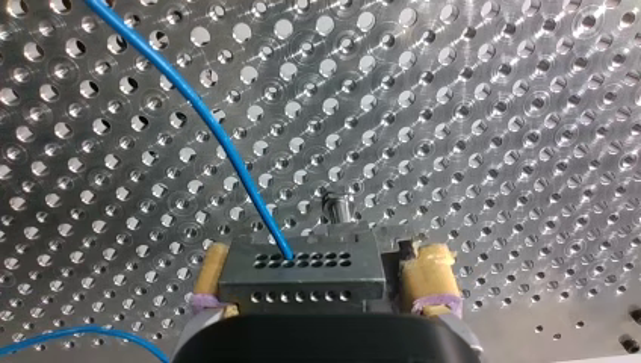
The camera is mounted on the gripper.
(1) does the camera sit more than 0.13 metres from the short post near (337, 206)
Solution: Yes.
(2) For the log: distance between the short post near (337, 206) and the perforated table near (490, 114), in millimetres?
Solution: 98 millimetres.
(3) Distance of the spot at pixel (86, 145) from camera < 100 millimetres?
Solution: No.
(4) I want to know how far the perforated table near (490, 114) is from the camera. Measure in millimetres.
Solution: 247 millimetres.
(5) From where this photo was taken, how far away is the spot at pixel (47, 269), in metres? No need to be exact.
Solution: 0.28 metres.
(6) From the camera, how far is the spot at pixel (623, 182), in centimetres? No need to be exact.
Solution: 27 centimetres.
